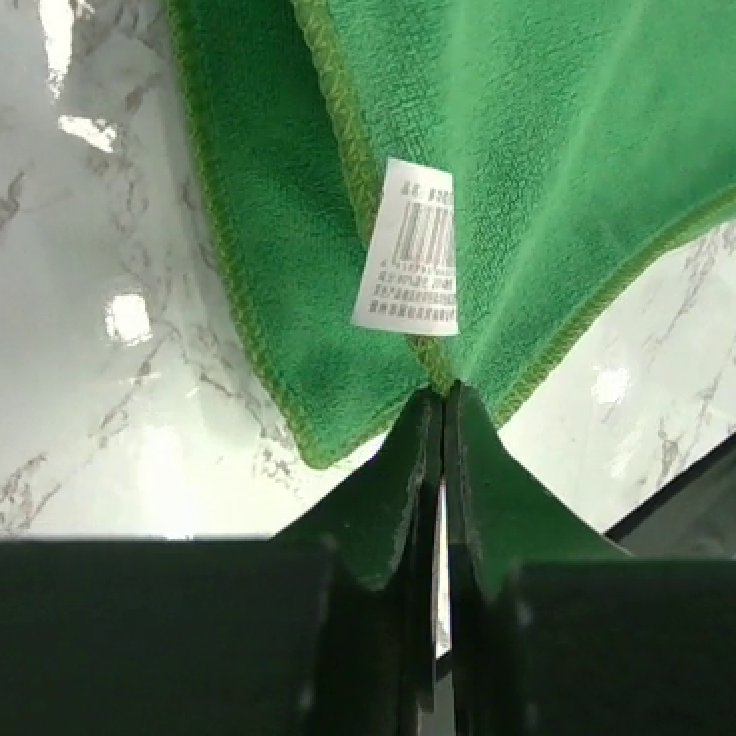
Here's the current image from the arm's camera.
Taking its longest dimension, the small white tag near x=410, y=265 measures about 3 centimetres.
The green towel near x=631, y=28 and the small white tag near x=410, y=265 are 12 centimetres apart.
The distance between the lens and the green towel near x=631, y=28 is 21 centimetres.
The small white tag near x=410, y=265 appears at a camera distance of 14 centimetres.
